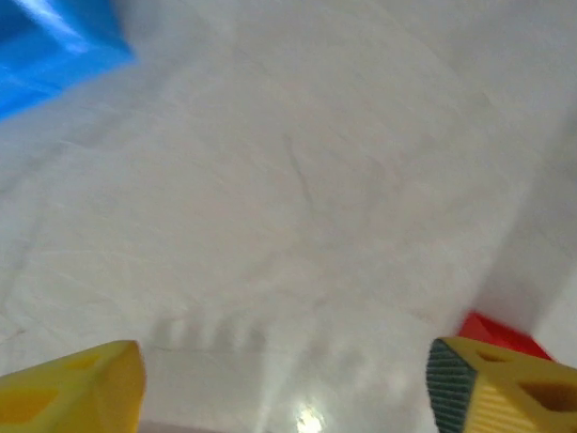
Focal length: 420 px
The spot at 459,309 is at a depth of 0.206 meters.
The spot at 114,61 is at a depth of 0.202 meters.
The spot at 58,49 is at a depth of 0.167 meters.
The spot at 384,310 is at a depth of 0.211 meters.
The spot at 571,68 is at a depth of 0.184 meters.
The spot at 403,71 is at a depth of 0.194 meters.
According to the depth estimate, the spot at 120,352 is 0.083 meters from the camera.
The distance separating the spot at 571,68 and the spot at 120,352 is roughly 0.209 meters.
